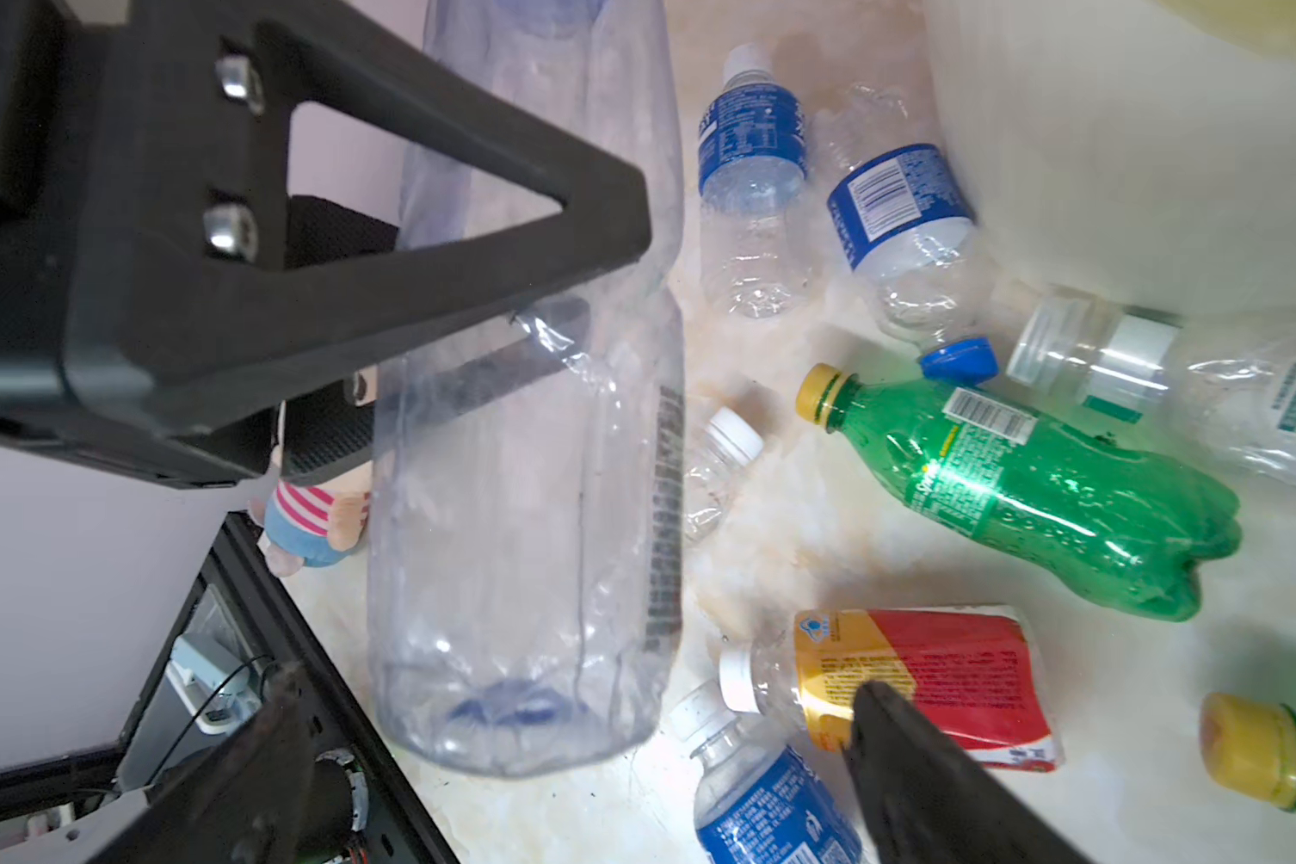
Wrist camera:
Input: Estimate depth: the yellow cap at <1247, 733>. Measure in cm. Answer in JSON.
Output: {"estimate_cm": 20.1}
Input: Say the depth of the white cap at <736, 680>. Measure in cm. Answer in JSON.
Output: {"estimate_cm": 28.8}
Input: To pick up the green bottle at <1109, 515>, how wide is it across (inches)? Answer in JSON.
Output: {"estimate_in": 2.2}
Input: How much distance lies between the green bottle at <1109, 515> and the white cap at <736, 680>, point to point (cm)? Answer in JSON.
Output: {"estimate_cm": 16.8}
